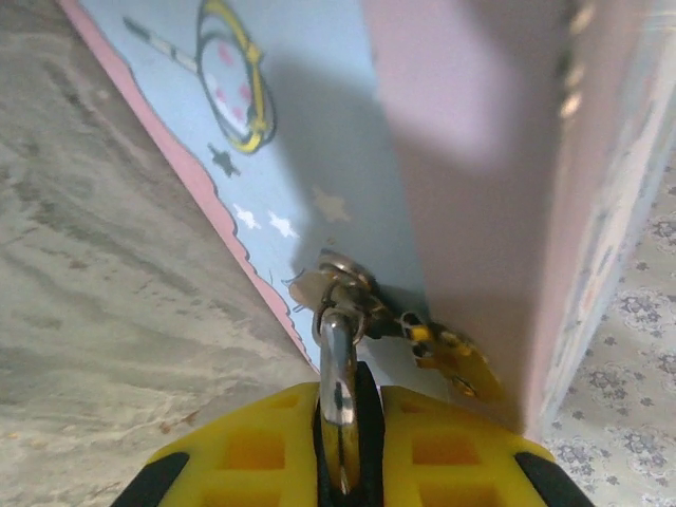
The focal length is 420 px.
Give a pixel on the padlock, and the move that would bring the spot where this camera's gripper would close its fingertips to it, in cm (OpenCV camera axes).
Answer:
(370, 414), offset (0.4, -0.6, -2.0)

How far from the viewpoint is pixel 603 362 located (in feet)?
1.800

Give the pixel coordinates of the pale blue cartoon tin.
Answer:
[317, 137]

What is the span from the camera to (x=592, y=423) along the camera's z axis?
0.541 metres

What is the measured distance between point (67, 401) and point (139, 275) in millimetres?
31

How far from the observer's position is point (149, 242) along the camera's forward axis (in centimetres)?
9.0

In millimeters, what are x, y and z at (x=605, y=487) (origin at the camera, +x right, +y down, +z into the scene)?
(342, 296, 520)

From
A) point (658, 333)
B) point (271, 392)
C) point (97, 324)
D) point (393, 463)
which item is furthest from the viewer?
point (658, 333)

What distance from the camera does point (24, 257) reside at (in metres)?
0.072

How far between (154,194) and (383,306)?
0.054 m

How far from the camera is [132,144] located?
0.261 ft

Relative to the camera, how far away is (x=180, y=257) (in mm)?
97

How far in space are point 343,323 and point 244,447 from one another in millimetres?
29

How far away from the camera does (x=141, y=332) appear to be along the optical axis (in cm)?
9.6

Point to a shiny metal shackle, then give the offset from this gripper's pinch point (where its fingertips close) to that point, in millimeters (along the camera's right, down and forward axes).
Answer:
(336,354), offset (-2, -19, -29)

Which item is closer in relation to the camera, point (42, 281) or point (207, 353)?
point (42, 281)

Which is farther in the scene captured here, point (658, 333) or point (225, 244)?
point (658, 333)

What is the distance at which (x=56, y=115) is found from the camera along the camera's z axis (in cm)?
6.9

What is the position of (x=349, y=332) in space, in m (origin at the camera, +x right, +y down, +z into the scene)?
(0.002, 0.012, 0.065)
